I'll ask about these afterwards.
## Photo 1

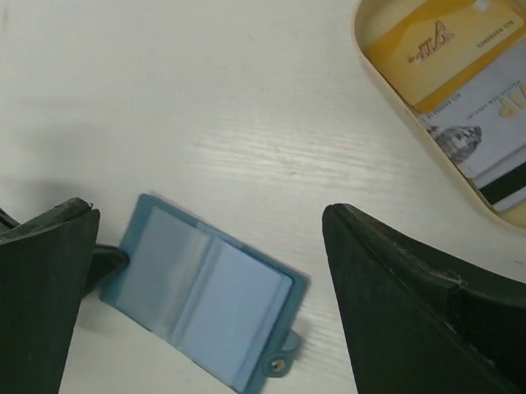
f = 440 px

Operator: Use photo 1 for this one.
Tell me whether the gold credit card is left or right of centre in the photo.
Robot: right
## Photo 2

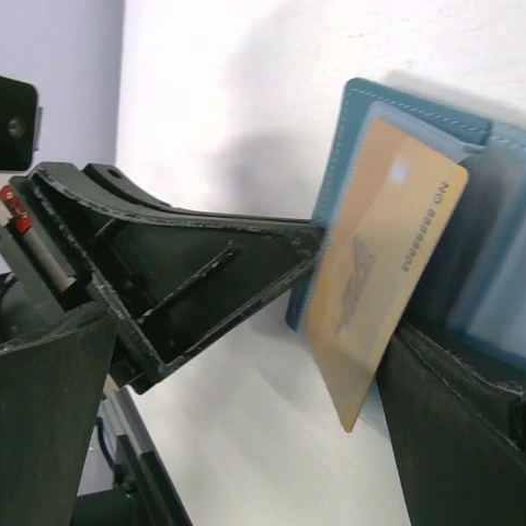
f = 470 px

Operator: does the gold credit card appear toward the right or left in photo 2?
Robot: right
